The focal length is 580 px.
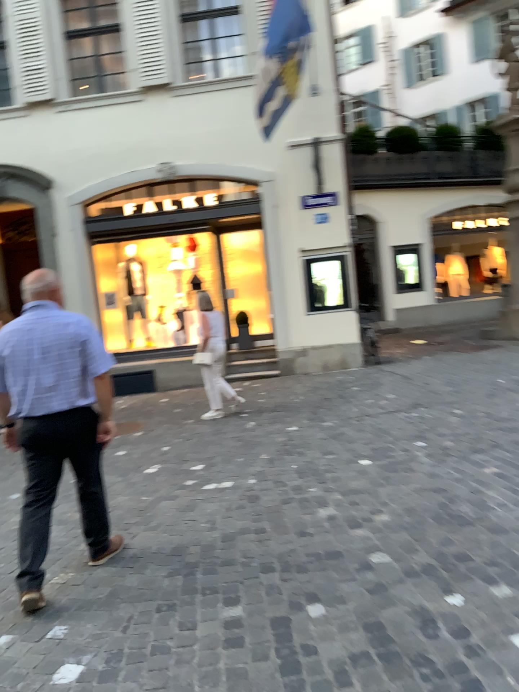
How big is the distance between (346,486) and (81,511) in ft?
5.70

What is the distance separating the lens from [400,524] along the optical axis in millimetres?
3201

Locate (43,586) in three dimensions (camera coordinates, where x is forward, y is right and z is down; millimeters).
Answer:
(3021, -1129, 1303)

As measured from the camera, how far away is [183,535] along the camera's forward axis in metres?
3.48

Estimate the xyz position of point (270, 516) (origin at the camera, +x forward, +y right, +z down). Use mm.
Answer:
(3592, 75, 1110)

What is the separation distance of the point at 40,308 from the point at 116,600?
4.97ft

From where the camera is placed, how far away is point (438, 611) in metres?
2.35

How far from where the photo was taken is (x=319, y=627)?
235 centimetres

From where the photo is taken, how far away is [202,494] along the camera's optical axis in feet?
13.8

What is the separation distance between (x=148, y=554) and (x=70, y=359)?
1216mm

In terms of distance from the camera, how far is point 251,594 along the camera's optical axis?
2676 millimetres

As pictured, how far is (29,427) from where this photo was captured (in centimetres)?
289

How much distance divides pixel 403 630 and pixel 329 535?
95 centimetres

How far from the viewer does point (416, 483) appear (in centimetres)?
379

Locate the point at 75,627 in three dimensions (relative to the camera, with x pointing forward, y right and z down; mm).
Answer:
(2609, -828, 1309)

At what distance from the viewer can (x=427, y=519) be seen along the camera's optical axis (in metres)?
3.22
